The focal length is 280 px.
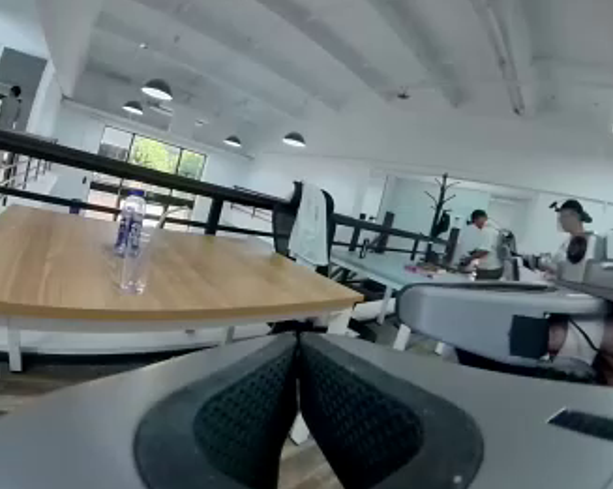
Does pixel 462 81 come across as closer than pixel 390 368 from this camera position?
No

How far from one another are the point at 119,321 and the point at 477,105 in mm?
6140

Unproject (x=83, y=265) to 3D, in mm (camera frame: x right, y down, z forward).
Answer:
(-574, 71, 622)

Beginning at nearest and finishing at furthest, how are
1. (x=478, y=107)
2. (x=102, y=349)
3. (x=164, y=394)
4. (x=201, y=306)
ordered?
1. (x=164, y=394)
2. (x=201, y=306)
3. (x=102, y=349)
4. (x=478, y=107)

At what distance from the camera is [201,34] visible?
411.2cm

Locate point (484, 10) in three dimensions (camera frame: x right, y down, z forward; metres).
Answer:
(1.932, -2.382, 2.089)

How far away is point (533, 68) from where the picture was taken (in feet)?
9.332

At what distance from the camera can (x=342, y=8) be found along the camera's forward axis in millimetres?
3134

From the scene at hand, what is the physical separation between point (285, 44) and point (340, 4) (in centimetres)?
149.9

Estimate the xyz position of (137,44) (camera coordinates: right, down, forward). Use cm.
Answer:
(-344.9, -398.6, 430.7)

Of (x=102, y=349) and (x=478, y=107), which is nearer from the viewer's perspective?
(x=102, y=349)

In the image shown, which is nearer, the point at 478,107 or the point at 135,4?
the point at 135,4

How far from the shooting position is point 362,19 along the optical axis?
3.282 m

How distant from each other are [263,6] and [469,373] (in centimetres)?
486.7

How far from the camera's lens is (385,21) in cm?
288.8

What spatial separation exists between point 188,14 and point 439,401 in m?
5.691

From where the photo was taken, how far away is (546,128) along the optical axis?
3860mm

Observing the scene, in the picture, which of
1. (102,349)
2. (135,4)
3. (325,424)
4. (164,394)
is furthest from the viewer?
(135,4)

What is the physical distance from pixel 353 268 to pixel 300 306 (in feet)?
4.064

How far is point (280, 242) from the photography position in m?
1.601

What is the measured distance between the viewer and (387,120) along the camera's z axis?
225.31 inches

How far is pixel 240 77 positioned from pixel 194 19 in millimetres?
1977

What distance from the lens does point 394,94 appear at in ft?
16.754
